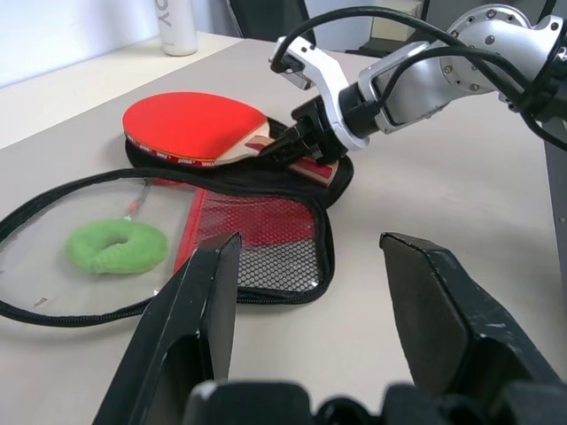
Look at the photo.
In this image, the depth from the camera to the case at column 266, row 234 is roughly 31.3cm.
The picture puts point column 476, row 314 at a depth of 6.3cm.
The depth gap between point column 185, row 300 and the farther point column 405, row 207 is 28.3cm.
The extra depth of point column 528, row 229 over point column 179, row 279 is 25.4cm.
